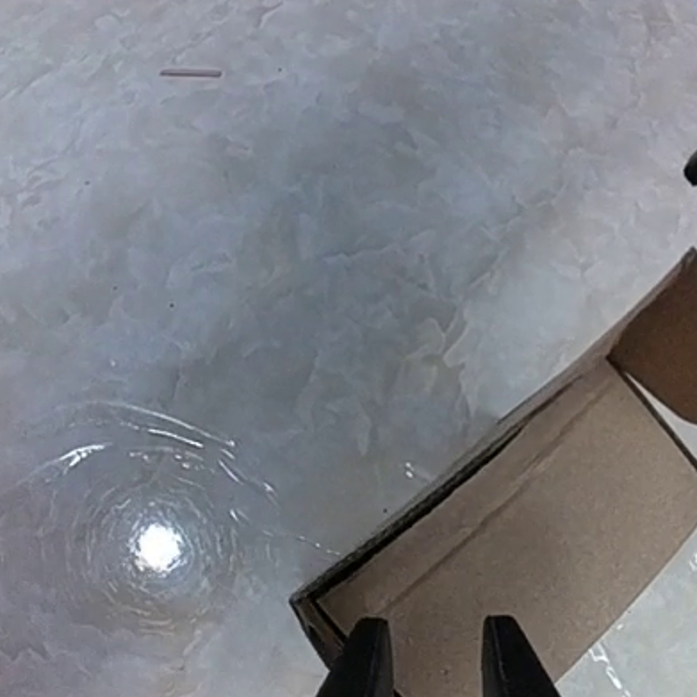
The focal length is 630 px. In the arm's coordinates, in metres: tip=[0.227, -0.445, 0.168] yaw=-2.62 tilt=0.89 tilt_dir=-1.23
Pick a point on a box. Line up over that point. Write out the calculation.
Box: pixel (551, 524)
Going straight down, the gripper lands at: (353, 612)
Offset right in the image ≈ 0.042 m
Offset up in the image ≈ 0.024 m
Image right, in the arm's axes = (cos(yaw), sin(yaw)) = (cos(-2.62), sin(-2.62)) = (-0.867, -0.498)
Image up, in the arm's axes = (-sin(yaw), cos(yaw)) = (0.498, -0.867)
Move = offset right · image right + offset up · image up = 0.042 · (-0.867, -0.498) + 0.024 · (0.498, -0.867) = (-0.024, -0.042) m
New position = tip + move = (0.227, -0.445) + (-0.024, -0.042) = (0.203, -0.487) m
Length of the move = √((-0.024)² + (-0.042)²) = 0.048 m
Lined up before moving (within 0.02 m)? 0.048 ≥ 0.02, so no
